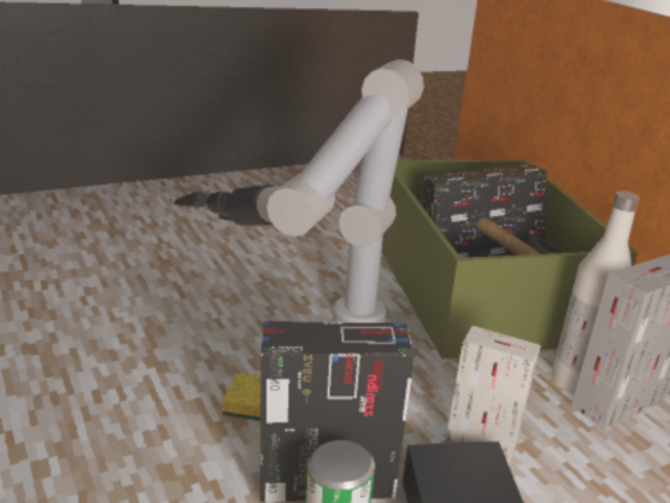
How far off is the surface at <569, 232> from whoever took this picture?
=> 121.0 centimetres
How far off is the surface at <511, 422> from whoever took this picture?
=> 80.8 centimetres
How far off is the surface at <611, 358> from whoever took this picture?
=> 88.2 centimetres
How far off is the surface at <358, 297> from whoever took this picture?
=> 107.2 centimetres
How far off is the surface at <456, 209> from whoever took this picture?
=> 119.1 centimetres
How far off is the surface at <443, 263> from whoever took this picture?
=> 102.5 centimetres
